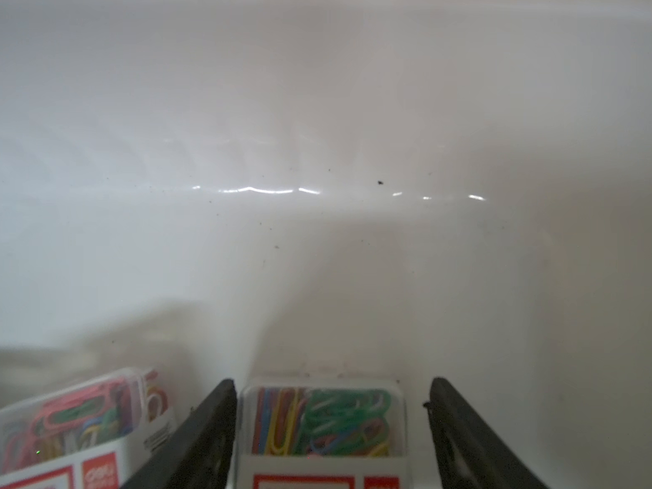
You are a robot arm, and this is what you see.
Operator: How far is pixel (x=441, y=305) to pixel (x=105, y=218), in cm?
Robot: Approximately 14.0cm.
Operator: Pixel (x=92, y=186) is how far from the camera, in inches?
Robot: Approximately 4.5in.
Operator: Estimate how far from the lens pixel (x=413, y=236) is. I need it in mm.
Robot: Approximately 114mm.
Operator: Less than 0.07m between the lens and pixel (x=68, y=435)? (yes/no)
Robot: No.
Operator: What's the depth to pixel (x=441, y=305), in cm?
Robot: Approximately 11.2cm.
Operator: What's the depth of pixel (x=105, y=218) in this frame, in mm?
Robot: Approximately 115mm.
